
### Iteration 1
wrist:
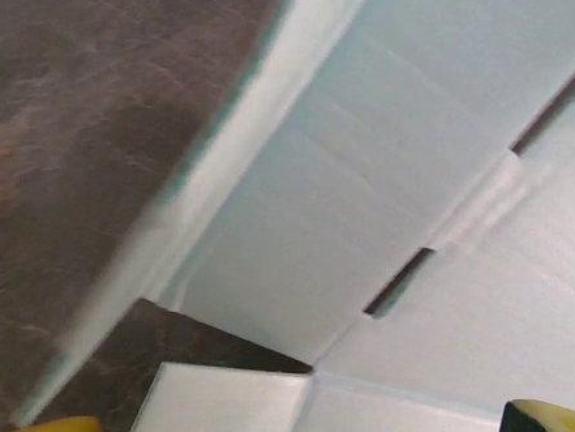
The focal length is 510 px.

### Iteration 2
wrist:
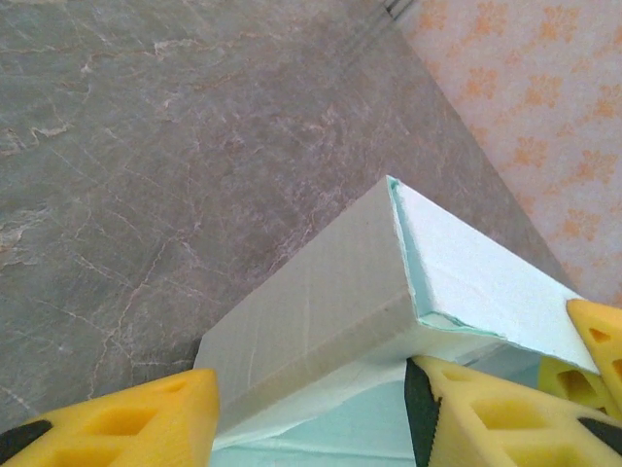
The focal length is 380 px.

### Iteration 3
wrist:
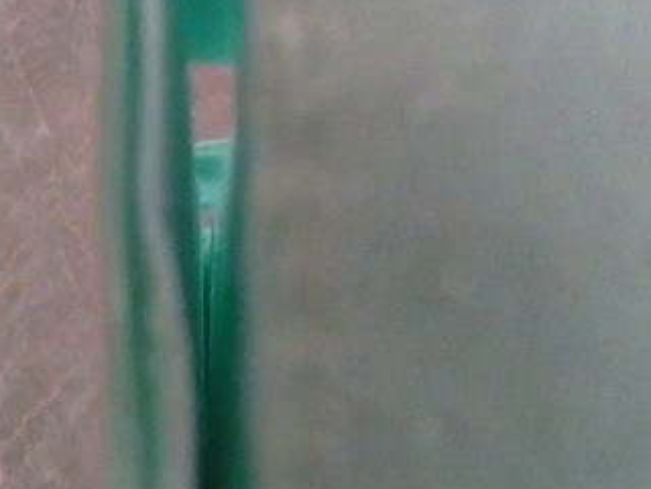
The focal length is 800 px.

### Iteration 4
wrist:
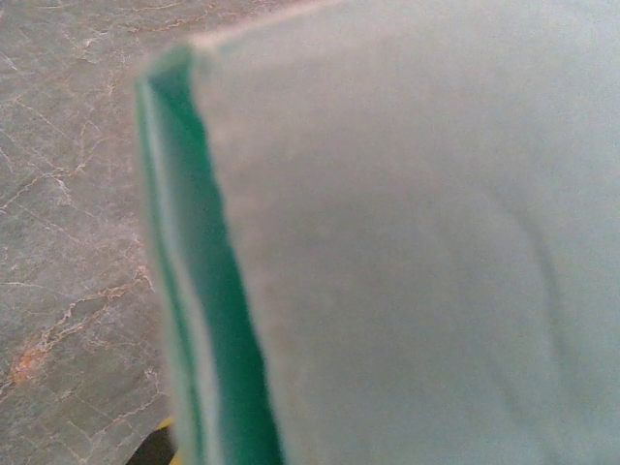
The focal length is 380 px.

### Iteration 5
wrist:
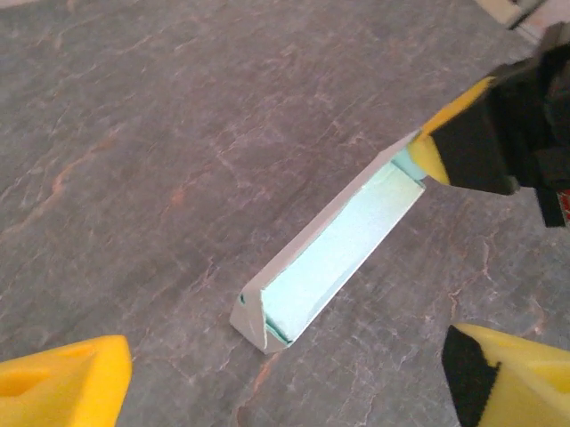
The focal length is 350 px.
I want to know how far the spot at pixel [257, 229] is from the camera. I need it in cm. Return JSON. {"estimate_cm": 33.5}
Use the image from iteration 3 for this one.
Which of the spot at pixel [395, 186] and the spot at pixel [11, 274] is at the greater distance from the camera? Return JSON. {"estimate": "spot at pixel [11, 274]"}
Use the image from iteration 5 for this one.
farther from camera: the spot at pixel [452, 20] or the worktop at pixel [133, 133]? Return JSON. {"estimate": "spot at pixel [452, 20]"}
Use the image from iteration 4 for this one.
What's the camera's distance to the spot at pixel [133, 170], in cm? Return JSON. {"estimate_cm": 20.7}
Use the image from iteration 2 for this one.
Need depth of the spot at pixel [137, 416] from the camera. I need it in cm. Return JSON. {"estimate_cm": 7.1}
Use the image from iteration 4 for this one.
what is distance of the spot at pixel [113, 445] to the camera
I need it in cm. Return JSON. {"estimate_cm": 17.6}
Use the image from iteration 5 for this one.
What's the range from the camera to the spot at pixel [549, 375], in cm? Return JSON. {"estimate_cm": 6.9}
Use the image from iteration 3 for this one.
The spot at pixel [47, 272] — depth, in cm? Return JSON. {"estimate_cm": 33.2}
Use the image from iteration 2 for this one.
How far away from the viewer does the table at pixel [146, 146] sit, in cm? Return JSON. {"estimate_cm": 18.1}
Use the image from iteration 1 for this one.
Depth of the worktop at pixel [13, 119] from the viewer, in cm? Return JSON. {"estimate_cm": 11.6}
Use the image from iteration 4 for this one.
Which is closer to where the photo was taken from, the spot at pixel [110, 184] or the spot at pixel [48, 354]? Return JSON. {"estimate": "spot at pixel [48, 354]"}
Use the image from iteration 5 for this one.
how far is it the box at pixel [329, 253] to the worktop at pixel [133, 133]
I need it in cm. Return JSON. {"estimate_cm": 26.5}
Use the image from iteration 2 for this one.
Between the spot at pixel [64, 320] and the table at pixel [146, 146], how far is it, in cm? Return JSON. {"estimate_cm": 8.9}
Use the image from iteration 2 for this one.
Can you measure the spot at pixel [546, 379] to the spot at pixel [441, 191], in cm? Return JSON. {"estimate_cm": 26.5}
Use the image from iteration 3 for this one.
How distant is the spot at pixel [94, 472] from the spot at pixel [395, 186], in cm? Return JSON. {"estimate_cm": 28.0}
